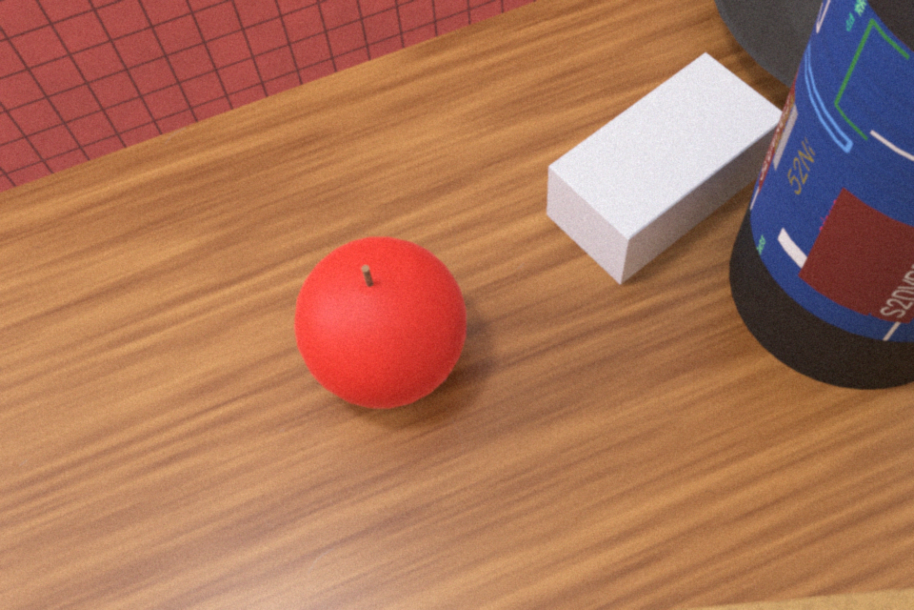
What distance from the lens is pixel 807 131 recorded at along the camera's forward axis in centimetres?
26.8

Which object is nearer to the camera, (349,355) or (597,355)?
(349,355)

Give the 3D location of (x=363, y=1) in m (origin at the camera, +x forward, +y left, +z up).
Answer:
(0.795, 0.078, 0.251)

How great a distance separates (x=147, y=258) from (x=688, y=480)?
22.6cm

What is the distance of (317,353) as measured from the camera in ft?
1.034

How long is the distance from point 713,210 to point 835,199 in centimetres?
11.1

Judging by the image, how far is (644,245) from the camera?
1.158 ft

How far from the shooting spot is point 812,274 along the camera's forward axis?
29.9cm

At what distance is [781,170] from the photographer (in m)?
0.292

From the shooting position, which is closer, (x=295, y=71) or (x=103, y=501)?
(x=103, y=501)

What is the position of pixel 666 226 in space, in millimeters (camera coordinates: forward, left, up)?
(355, -78, 29)

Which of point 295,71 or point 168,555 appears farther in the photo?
point 295,71

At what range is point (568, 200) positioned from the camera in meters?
0.359

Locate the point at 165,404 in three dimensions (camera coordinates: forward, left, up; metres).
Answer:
(0.356, 0.108, -0.037)

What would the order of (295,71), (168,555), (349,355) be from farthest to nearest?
(295,71), (168,555), (349,355)

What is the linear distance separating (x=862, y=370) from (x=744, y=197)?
0.088m

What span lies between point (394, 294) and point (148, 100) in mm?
562

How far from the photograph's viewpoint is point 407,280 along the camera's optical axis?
1.026 feet

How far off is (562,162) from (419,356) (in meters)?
0.096

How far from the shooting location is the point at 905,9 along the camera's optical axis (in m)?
0.211

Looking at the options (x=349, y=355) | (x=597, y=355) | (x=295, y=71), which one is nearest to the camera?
(x=349, y=355)

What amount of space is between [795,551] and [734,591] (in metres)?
0.025

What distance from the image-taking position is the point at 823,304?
12.03 inches
